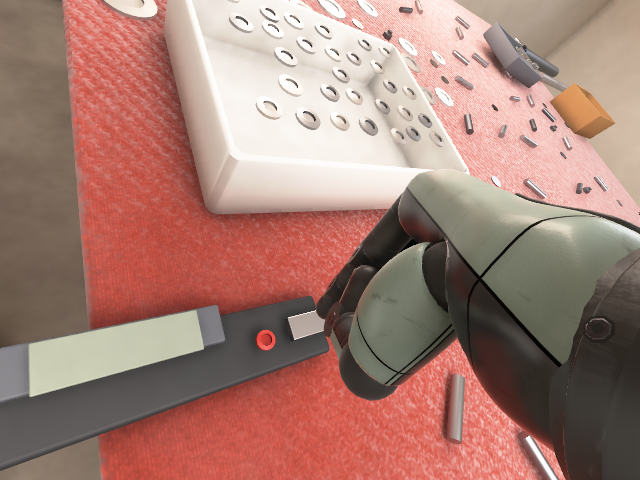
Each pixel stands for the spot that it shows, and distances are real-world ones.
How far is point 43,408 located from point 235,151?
0.204m

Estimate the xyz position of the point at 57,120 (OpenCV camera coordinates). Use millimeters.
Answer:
(-879, -400, 1047)

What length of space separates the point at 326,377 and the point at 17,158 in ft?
3.850

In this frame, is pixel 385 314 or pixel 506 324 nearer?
pixel 506 324

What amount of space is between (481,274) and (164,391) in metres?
0.225

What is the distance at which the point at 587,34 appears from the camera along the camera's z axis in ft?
7.964

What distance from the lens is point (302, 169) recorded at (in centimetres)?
29.0

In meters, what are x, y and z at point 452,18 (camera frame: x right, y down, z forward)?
(0.547, -0.915, 1.291)

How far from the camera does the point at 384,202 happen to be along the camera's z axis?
1.413ft

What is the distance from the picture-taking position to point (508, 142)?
2.951 feet

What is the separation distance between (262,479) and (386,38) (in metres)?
0.911

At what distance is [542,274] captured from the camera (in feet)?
0.188

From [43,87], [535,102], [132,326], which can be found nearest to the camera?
[132,326]

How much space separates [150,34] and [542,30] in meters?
3.021

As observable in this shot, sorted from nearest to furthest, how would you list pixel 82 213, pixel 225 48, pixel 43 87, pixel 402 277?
pixel 402 277, pixel 82 213, pixel 225 48, pixel 43 87

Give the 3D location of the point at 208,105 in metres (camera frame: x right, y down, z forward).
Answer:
(-0.099, -0.119, 0.277)

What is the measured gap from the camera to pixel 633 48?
7.326 feet

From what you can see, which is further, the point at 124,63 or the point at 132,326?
the point at 124,63

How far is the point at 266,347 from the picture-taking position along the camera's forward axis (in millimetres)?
250

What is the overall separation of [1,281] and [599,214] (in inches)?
44.48

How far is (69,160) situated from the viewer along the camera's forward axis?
1.006 metres

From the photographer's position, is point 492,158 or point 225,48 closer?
point 225,48

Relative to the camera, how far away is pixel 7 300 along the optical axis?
2.549 ft
